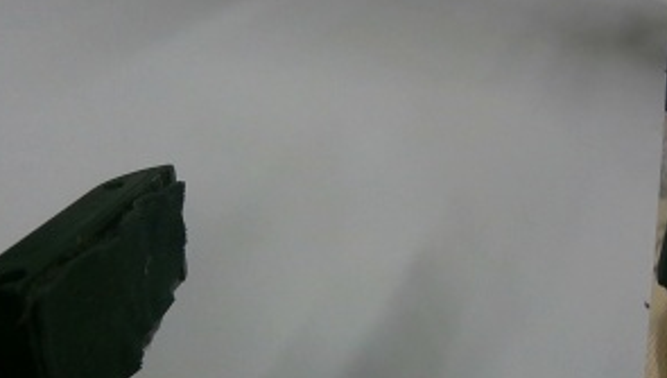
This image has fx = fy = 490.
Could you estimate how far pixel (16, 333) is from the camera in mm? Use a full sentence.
Seen from the camera, pixel (16, 333) lies at a depth of 58mm.
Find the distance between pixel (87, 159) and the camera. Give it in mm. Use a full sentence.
Looking through the camera, pixel (87, 159) is about 171mm away.
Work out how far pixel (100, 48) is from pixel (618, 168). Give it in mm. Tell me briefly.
Straight-line distance, pixel (100, 48) to pixel (618, 168): 244mm.
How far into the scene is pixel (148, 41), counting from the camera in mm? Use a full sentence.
The z-distance from the camera to pixel (148, 41) is 213mm.
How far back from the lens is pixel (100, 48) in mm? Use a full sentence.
The camera's distance to pixel (100, 48) comes out to 204mm.
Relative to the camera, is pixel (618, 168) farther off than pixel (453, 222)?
yes
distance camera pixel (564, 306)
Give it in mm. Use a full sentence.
The picture puts pixel (564, 306) at a depth of 177mm.
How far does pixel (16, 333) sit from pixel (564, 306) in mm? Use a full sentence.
A string stretched from pixel (564, 306) to pixel (16, 333) would measure 172mm.
